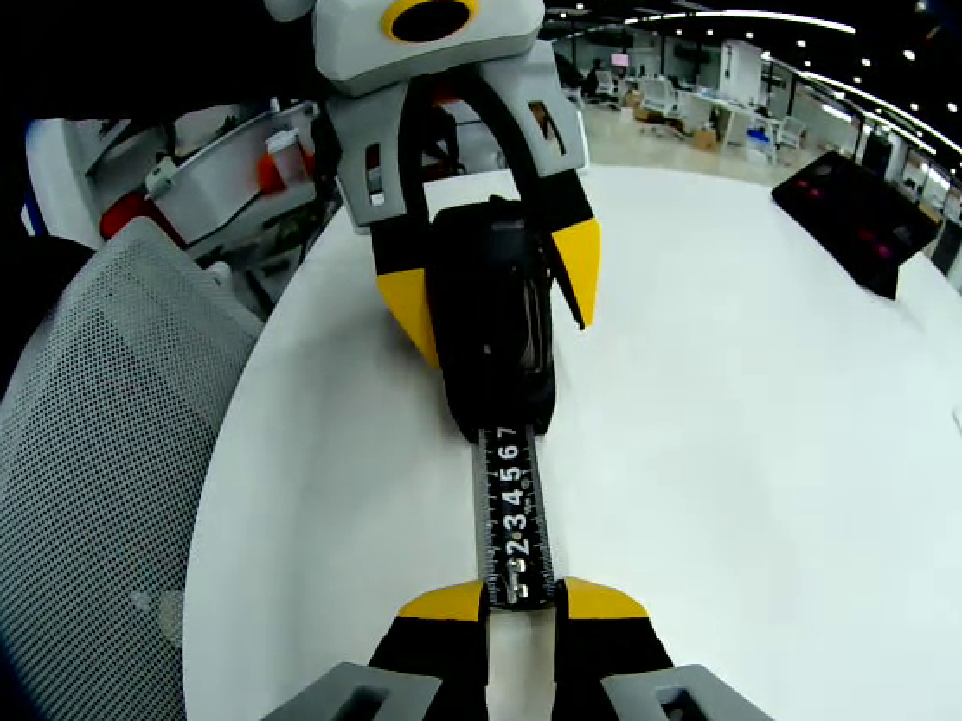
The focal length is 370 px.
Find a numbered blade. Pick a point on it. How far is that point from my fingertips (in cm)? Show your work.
Where the fingertips would meet: at (533, 568), depth ≈ 12.5 cm
Numbered blade: at (516, 564), depth ≈ 11.9 cm
Forward = object depth − fingertip depth = 11.9 − 12.5 = -0.6 cm
Right of the fingertips ≈ -0.6 cm
Down from the fingertips ≈ -0.5 cm
Straight-line distance = √(forward² + right² + down²) = √((-0.6)² + (-0.6)² + (-0.5)²) = 1.0 cm
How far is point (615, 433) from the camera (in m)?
0.17
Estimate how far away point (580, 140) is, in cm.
11.9
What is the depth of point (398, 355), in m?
0.21
